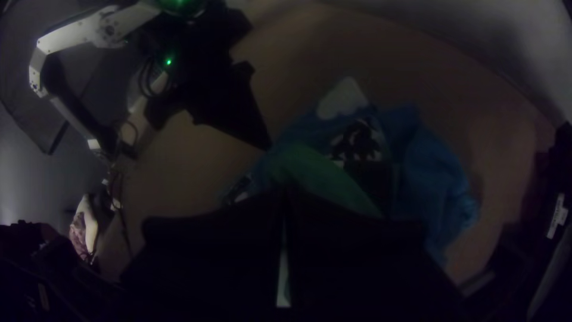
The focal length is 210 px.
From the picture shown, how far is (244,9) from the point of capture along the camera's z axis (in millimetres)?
638

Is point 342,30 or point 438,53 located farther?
point 342,30

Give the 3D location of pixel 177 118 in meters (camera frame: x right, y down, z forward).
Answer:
(-0.261, -0.044, 0.441)

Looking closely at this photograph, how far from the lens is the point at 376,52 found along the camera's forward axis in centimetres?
31.8

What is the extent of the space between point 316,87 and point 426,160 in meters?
0.21

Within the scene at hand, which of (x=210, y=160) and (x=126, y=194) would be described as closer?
(x=210, y=160)

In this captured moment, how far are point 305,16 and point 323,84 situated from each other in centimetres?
25.4

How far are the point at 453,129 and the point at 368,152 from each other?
14.5cm

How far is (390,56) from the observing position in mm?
302

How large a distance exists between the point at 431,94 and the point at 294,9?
43.6 cm

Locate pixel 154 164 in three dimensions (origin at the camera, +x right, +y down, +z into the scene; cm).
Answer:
(-30.4, 6.3, 39.8)

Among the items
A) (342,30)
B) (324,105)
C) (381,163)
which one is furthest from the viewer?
(342,30)

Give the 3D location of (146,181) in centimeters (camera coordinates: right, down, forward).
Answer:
(-32.1, 10.3, 38.2)

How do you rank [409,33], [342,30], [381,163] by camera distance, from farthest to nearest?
[342,30]
[409,33]
[381,163]

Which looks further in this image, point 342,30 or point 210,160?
point 342,30

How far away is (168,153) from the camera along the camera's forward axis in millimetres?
394

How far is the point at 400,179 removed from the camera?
0.577 ft

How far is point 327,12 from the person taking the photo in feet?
1.42

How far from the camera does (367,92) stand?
0.29 m

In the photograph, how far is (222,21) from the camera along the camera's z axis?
0.575ft

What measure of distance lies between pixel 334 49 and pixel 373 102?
147mm

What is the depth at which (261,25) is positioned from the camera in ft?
1.68
